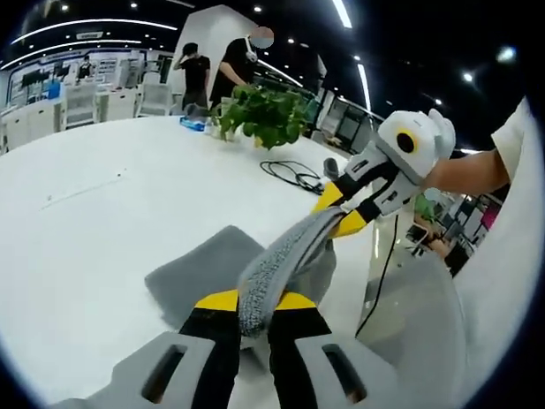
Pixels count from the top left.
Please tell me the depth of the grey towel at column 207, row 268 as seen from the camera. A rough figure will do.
It's about 24 centimeters away.
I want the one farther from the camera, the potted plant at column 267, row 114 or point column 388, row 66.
Point column 388, row 66, it's more distant.
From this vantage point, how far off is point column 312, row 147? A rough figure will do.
About 140 centimeters.
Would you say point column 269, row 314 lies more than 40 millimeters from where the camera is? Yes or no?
yes
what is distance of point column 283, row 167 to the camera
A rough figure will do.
Approximately 75 centimeters.
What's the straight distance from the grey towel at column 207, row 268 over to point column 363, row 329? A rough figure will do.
It's about 29 centimeters.
